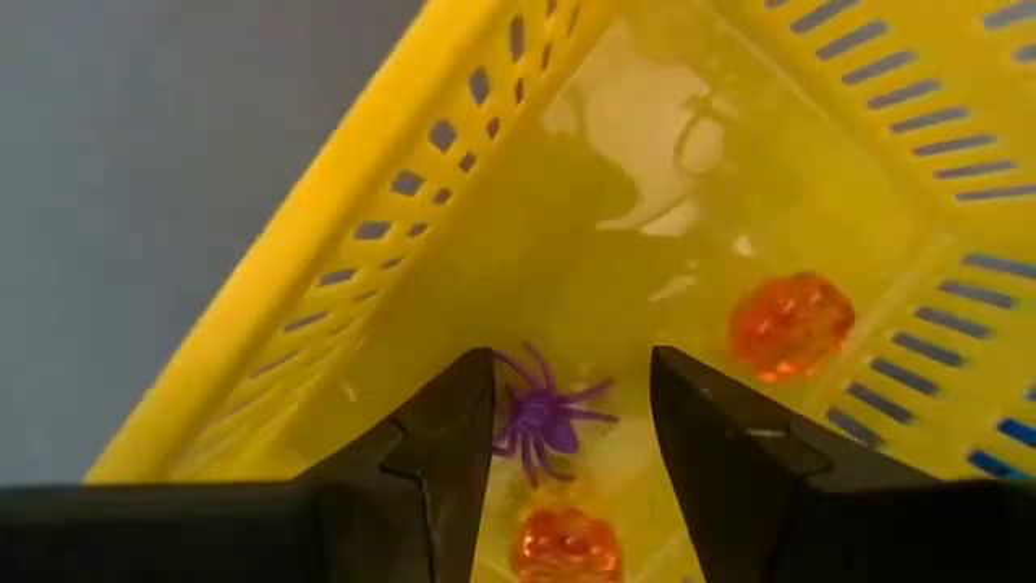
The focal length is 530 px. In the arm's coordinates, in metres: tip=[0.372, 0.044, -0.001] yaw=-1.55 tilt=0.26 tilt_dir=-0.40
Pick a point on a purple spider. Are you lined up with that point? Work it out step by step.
Purple spider: at (543, 412)
Spot straight below the gripper: (564, 381)
Offset right in the picture ≈ -0.004 m
Offset up in the picture ≈ -0.006 m
Picture right, in the arm's axes = (cos(yaw), sin(yaw)) = (cos(-1.55), sin(-1.55)) = (0.021, -1.000)
Picture up, in the arm's axes = (-sin(yaw), cos(yaw)) = (1.000, 0.021)
Move = offset right × picture right + offset up × picture up = -0.004 × (0.021, -1.000) + (-0.006) × (1.000, 0.021) = (-0.006, 0.004) m
Goal = tip + move = (0.372, 0.044) + (-0.006, 0.004) = (0.366, 0.048) m
Length of the move = √((-0.006)² + 0.004²) = 0.007 m
Lined up (within 0.02 m)? 0.007 < 0.02, so yes
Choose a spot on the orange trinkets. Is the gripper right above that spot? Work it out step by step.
Orange trinkets: at (789, 326)
Spot straight below the gripper: (564, 381)
Offset right in the picture ≈ 0.045 m
Offset up in the picture ≈ 0.012 m
Picture right, in the arm's axes = (cos(yaw), sin(yaw)) = (cos(-1.55), sin(-1.55)) = (0.021, -1.000)
Picture up, in the arm's axes = (-sin(yaw), cos(yaw)) = (1.000, 0.021)
Move = offset right × picture right + offset up × picture up = 0.045 × (0.021, -1.000) + 0.012 × (1.000, 0.021) = (0.013, -0.045) m
Goal = tip + move = (0.372, 0.044) + (0.013, -0.045) = (0.385, -0.001) m
Length of the move = √(0.013² + (-0.045)²) = 0.047 m
Lined up (within 0.02 m)? 0.047 ≥ 0.02, so no
